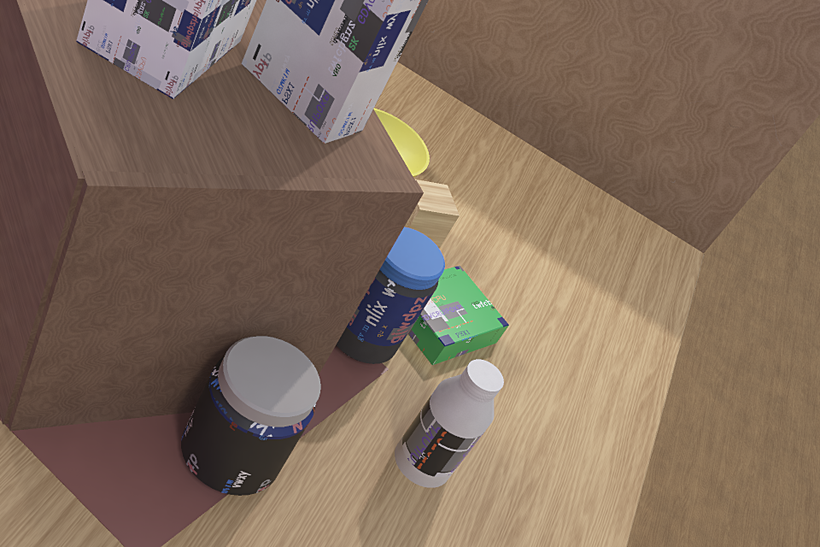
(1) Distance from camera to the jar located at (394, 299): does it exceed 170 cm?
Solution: no
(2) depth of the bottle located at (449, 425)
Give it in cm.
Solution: It's about 81.6 cm away.
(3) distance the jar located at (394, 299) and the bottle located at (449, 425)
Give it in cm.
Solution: Just about 11.5 cm.
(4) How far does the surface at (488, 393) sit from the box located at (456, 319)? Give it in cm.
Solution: I'd say 18.1 cm.
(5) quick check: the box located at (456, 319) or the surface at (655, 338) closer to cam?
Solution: The box located at (456, 319) is nearer the lens.
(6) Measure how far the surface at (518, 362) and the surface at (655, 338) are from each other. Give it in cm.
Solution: approx 19.4 cm
